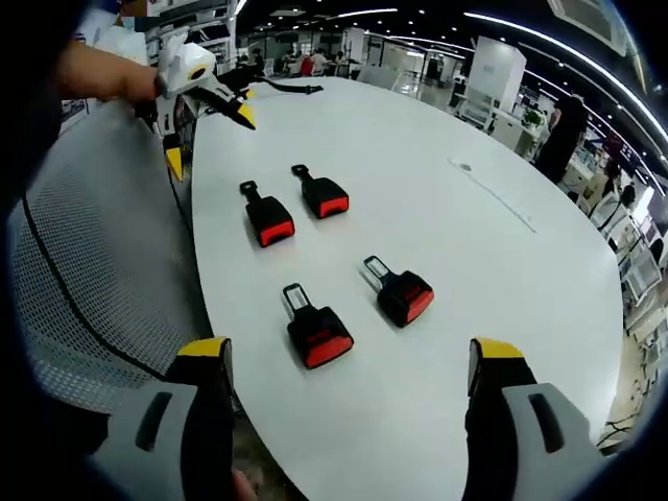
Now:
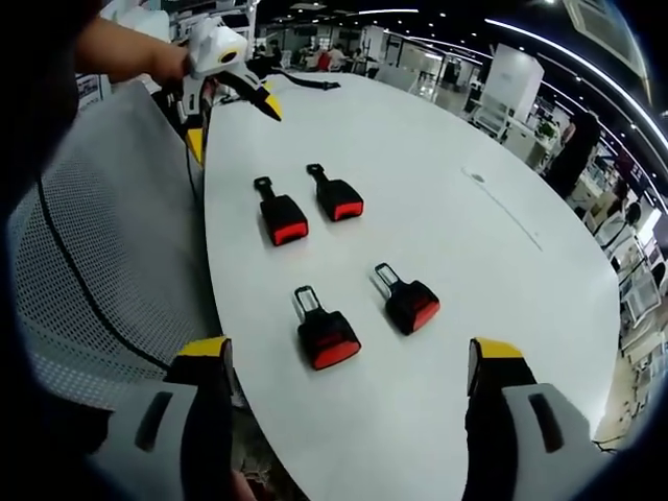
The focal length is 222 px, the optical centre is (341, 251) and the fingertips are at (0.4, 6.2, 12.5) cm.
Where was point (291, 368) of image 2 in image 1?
[283, 368]
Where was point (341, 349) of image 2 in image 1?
[334, 345]
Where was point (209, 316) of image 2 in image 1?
[199, 322]
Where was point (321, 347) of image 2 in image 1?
[312, 345]
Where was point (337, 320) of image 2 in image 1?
[327, 316]
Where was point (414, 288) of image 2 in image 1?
[406, 279]
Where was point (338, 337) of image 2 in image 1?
[329, 333]
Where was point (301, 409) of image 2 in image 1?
[295, 410]
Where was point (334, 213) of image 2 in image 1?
[320, 210]
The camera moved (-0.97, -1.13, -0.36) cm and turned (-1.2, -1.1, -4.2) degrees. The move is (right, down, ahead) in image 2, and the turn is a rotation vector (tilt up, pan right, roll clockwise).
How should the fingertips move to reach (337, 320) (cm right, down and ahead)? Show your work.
Same point in image 1: (327, 316)
Lens distortion: small
Corrected for the turn = (327, 316) rotated by (1.2, 1.1, 4.2) degrees = (327, 310)
Parallax in x = 327 − 337 = -10 px
Pixels from centre = 327 − 341 = -14 px
Depth = (focal length × move right − pixels from centre × move ahead) / parallax = (222 × (-0.97) − (-14) × (-0.36)) / (-10) = (-215.34 − 5.04) / (-10) = -220.38 / (-10) = 22.0 cm
Right of the camera ≈ -0.3 cm
Down from the camera ≈ 7.2 cm
From the fingertips = (right, down, depth) − fingertips = (-0.3, 7.2, 22.0) − (0.4, 6.2, 12.5) = (-0.7, 1.0, 9.5) cm
Between the fingers? no
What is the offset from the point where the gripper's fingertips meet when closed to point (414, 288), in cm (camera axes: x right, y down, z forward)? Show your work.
Same point in image 1: (406, 279)
Lens distortion: small
Corrected for the turn = (406, 279) rotated by (1.2, 1.1, 4.2) degrees = (408, 279)
Parallax in y = 279 − 288 = -9 px, too small to triangulate
Depth by eye ≈ 24.4 cm
Right of the camera ≈ 8.5 cm
Down from the camera ≈ 4.3 cm
From the fingertips = (right, down, depth) − fingertips = (8.5, 4.3, 24.4) − (0.4, 6.2, 12.5) = (8.1, -1.9, 11.9) cm
Between the fingers? no
